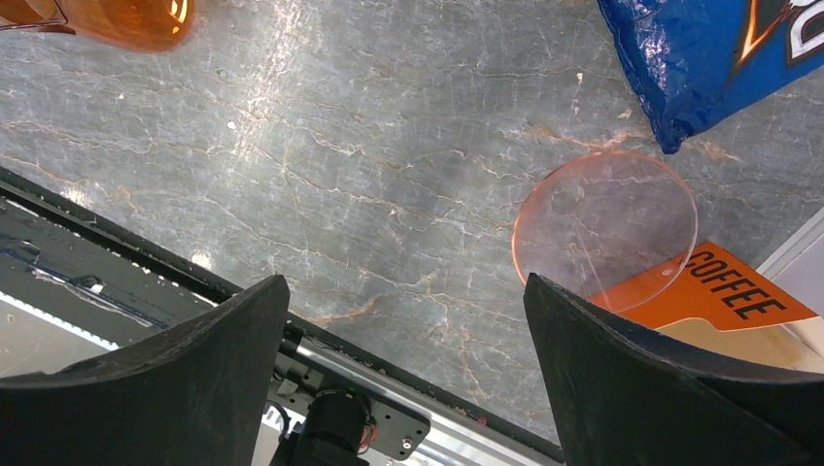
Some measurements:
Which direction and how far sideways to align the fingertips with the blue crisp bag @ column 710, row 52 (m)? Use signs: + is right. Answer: +0.201
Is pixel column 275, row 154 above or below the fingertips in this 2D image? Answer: above
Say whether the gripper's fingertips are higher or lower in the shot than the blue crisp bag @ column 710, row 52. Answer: lower
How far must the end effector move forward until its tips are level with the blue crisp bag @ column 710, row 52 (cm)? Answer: 18.3
